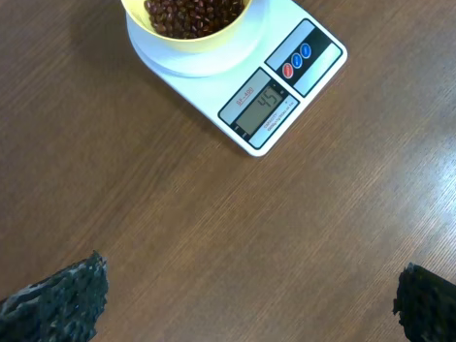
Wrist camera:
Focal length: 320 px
What's the horizontal offset of the scale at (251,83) from the tool tip in this view? Give it in centimeters. Use signs: + is right.

-0.5

What's the horizontal offset of the bowl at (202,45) from the tool tip in this view? Give it in centimeters. Count right as positive.

-4.8

Along the line the hand is pointing, how far ahead of the fingertips does the bowl lie? Give it in centimeters.

22.2

Is the scale still farther away than 60 centimetres along the line the tool tip is pointing?

no

